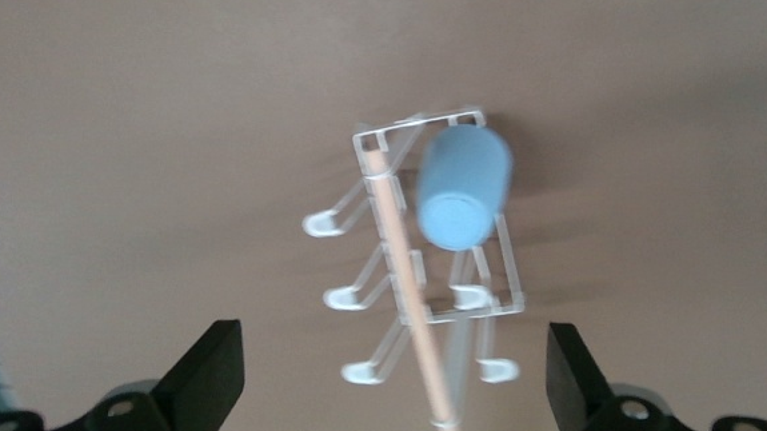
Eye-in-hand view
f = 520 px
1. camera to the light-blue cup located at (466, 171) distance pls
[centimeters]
40.0
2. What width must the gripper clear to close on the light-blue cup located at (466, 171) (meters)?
0.069
